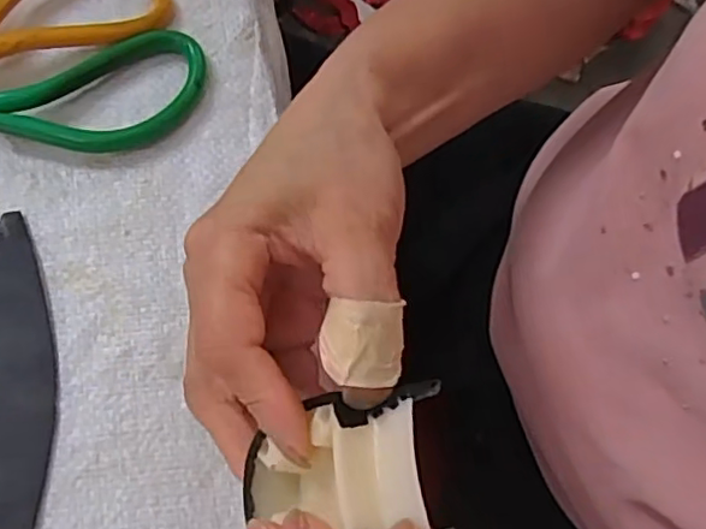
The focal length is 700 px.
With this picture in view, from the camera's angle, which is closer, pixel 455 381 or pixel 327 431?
pixel 327 431

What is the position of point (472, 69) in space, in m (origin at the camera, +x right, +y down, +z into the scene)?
(0.043, -0.076, 0.282)

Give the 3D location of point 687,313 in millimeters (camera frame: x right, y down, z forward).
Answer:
(110, 16, 261)

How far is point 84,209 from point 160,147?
44 mm

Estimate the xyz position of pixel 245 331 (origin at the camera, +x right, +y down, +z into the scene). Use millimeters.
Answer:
(-31, 19, 196)

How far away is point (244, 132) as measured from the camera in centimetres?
31.8

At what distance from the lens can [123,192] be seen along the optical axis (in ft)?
0.984

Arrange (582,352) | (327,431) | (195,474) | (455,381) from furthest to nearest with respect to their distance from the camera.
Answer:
(455,381) > (582,352) > (195,474) > (327,431)

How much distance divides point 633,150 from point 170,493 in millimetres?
214

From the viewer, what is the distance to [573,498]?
34.0 cm

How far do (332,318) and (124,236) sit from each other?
135 millimetres

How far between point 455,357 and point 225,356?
0.226 metres

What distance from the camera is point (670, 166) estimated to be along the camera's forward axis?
0.839 feet

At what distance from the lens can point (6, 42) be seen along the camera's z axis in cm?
29.6

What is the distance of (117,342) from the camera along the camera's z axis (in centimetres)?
27.7

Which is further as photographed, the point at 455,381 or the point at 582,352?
the point at 455,381

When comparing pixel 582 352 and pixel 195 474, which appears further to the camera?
pixel 582 352

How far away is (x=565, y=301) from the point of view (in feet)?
0.982

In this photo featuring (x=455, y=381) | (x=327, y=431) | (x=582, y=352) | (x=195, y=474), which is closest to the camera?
(x=327, y=431)

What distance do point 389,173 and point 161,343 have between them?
122mm

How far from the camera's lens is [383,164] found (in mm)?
223

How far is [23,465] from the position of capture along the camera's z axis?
0.839 feet

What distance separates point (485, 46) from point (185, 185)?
136 millimetres
